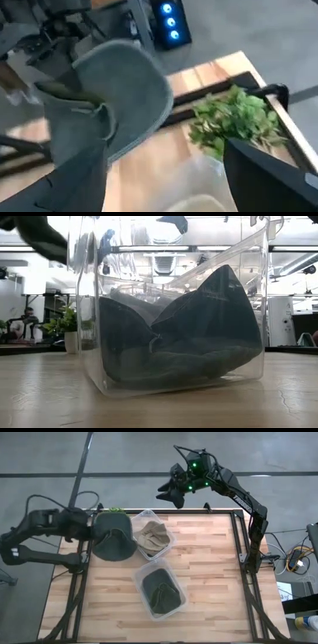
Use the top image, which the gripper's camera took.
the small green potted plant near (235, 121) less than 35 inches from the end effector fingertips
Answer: yes
